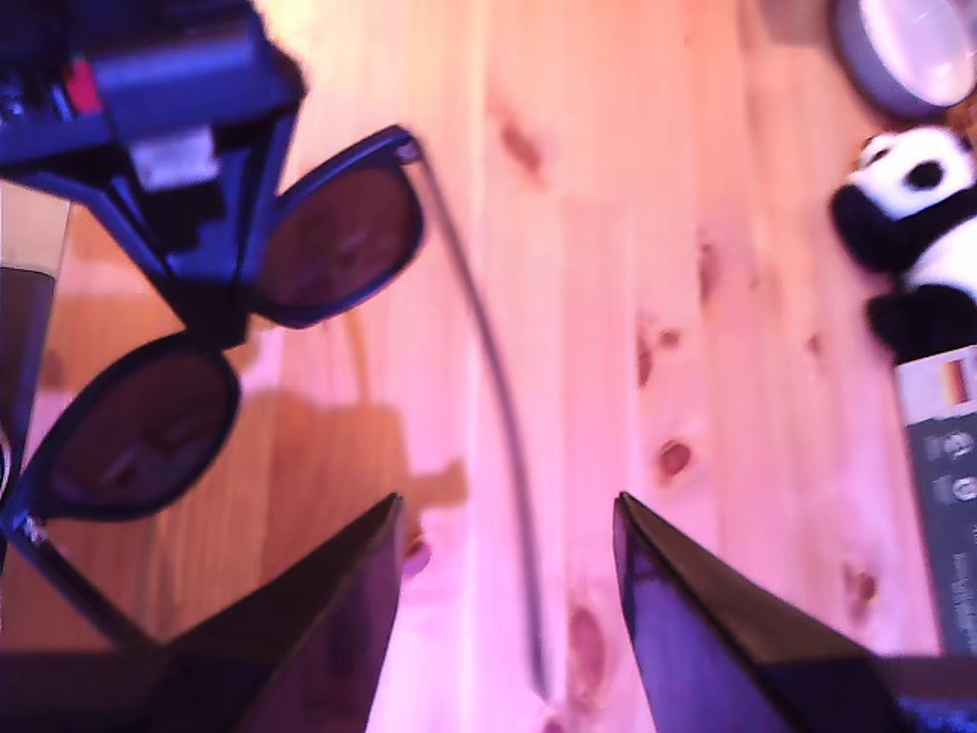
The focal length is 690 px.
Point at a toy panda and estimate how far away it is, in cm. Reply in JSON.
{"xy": [904, 213], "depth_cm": 45.8}
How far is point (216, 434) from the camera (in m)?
0.193
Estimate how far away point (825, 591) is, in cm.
39.6
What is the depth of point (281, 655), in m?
0.077
